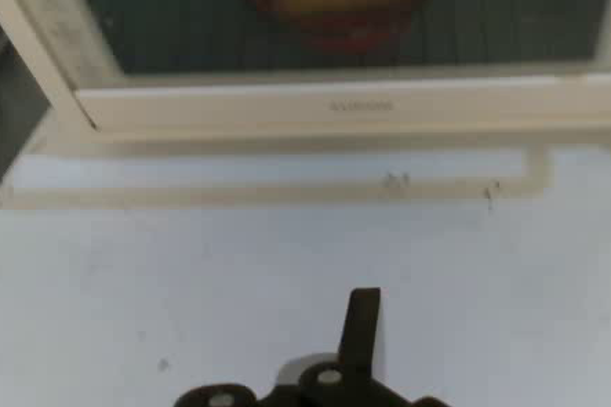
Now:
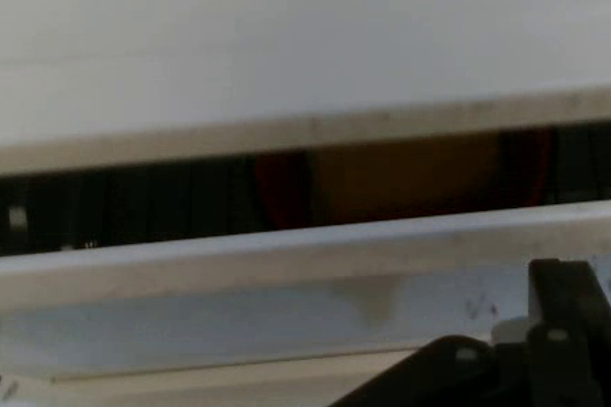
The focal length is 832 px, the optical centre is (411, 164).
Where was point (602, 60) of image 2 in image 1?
out of view
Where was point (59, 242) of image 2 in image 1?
[93, 0]
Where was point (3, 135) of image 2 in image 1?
out of view
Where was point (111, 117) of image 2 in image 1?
out of view
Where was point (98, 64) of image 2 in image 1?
out of view
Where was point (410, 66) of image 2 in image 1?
out of view
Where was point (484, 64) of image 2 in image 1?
out of view
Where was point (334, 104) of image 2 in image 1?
out of view
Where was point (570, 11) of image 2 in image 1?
out of view
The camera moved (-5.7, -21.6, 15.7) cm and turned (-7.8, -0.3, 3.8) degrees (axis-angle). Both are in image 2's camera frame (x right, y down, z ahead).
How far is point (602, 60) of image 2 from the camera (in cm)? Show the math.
Match in image 1: out of view, so can't triangulate
Depth by eye: about 18.9 cm
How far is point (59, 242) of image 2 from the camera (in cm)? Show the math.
Match in image 1: (93, 0)
Lens distortion: small
Corrected for the turn = (93, 0) rotated by (7.8, 0.3, -3.8) degrees = (72, -99)
Shift in y = -99 - 242 = -341 px
Pixels from centre = -99 - 164 = -263 px
Depth = (focal length * move down - pixels from centre * move ahead) / shift = (832 * (-21.6) - (-263) * 15.7) / (-341) = (-17971.2 - (-4129.1)) / (-341) = -13842.1 / (-341) = 40.6 cm
